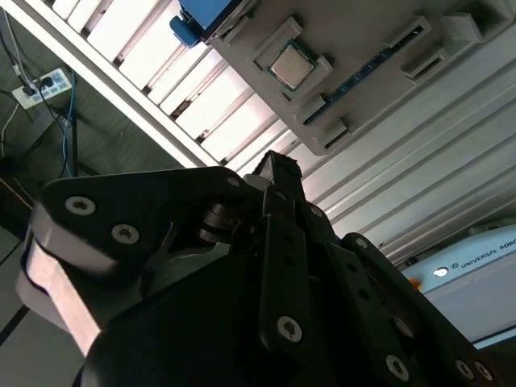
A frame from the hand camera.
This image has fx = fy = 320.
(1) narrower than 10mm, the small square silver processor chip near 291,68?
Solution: No
